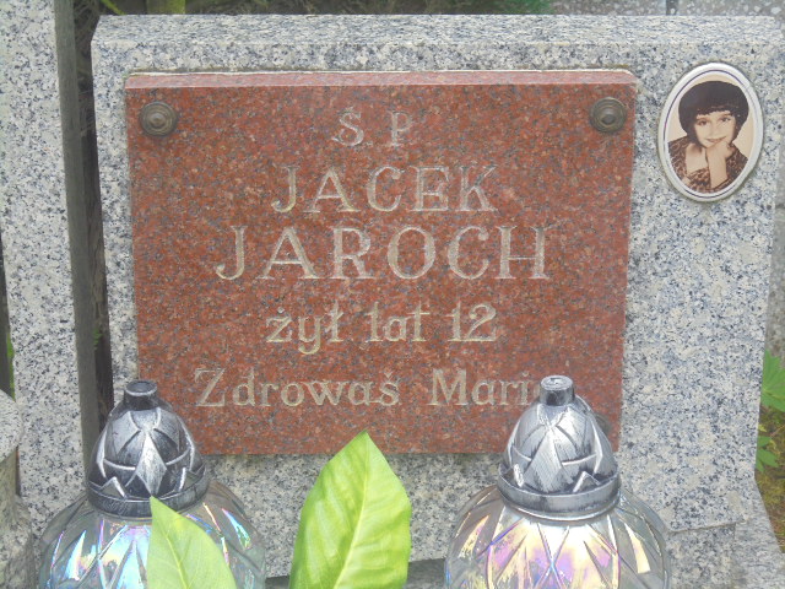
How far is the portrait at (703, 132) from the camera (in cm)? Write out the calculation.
Endpoints: (709, 62), (709, 202)
Real size ≈ 11.8 cm
Size in pixels = 202 - 62 = 140 px
Focal length ≈ 2130 px
Distance = focal length × real size / size in pixels = 2130 × 11.8 / 140 = 179.5 cm
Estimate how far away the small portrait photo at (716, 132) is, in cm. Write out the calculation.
Endpoints: (710, 63), (710, 201)
Real size ≈ 11.7 cm
Size in pixels = 201 - 63 = 138 px
Distance = focal length × real size / size in pixels = 2130 × 11.7 / 138 = 180.6 cm
